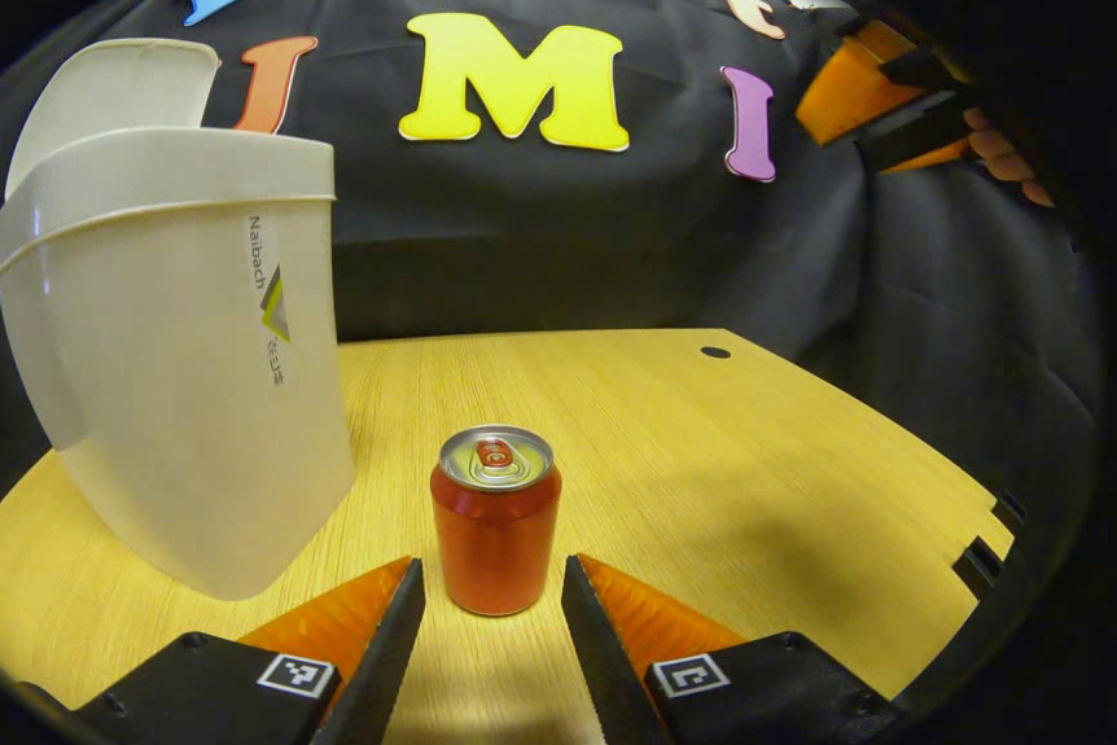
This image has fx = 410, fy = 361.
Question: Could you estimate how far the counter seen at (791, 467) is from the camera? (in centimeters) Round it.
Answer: 33 centimeters, roughly.

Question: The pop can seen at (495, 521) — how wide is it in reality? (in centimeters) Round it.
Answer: roughly 5 centimeters

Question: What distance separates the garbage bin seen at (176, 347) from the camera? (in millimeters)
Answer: Looks like 131 millimeters.

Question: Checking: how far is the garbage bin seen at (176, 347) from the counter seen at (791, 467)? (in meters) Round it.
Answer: That's roughly 0.47 meters.

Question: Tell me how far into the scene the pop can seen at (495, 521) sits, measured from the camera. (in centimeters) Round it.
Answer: Somewhere near 16 centimeters.

